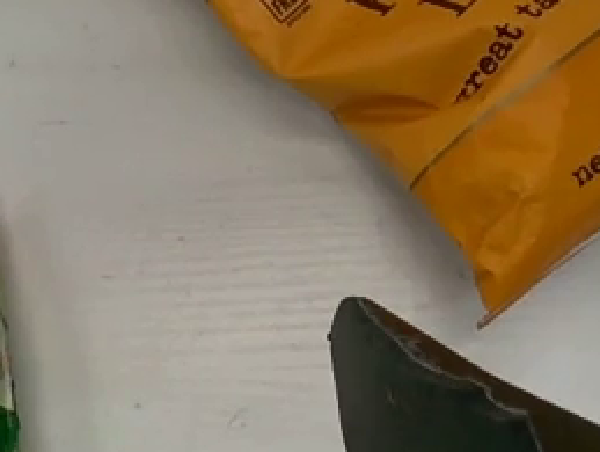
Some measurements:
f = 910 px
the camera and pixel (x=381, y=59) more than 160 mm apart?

yes

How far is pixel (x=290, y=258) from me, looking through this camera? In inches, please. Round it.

roughly 12 in

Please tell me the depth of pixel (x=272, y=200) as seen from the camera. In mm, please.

roughly 314 mm

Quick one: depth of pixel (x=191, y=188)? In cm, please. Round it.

roughly 32 cm

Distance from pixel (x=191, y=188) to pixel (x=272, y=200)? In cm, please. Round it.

roughly 3 cm

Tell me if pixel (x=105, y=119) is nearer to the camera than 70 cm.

yes

